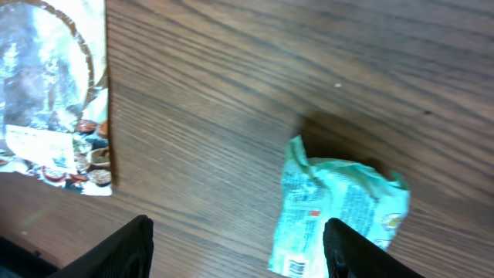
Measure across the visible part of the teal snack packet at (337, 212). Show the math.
Actual span ≈ 6.3 cm
Edge pixels: (283, 204), (399, 222)
Apparent span = sqrt((399 - 283)^2 + (222 - 204)^2) = 117 px
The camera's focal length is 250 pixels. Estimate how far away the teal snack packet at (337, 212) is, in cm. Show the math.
Distance from the camera = focal length * actual span / apparent span = 250 * 6.3 / 117 = 13.5 cm
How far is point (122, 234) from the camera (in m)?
0.074
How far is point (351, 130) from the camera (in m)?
0.155
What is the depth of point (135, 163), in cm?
22.0
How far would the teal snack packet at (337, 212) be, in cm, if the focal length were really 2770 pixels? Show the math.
Distance from the camera = focal length * actual span / apparent span = 2770 * 6.3 / 117 = 149.2 cm
